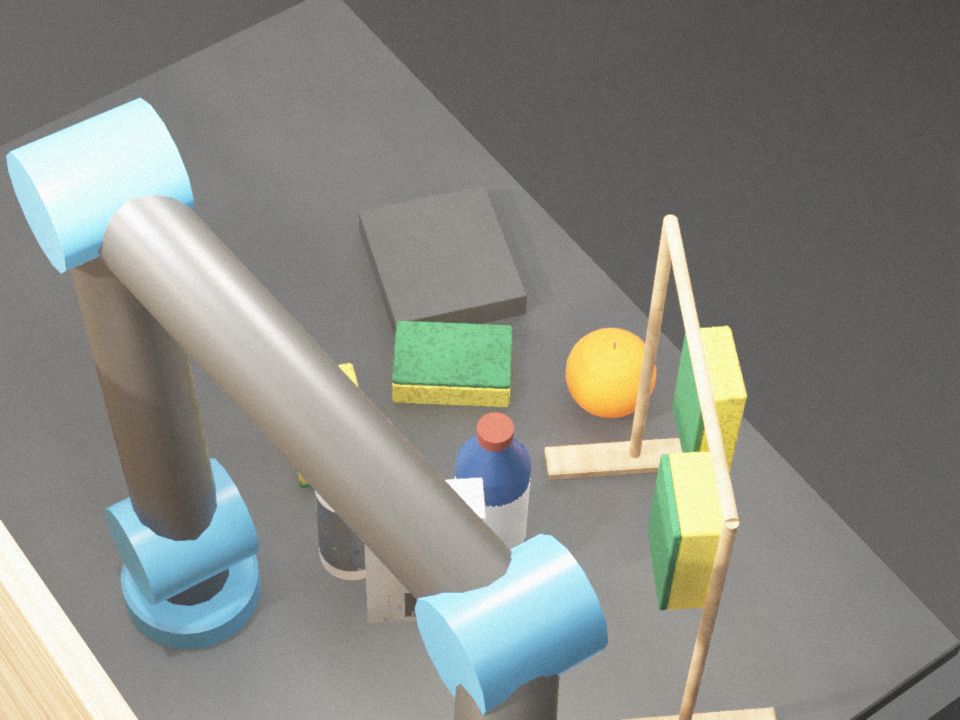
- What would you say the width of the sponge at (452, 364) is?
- 0.11 m.
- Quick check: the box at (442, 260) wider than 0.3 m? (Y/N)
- N.
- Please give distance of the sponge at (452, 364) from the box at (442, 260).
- 0.13 m.
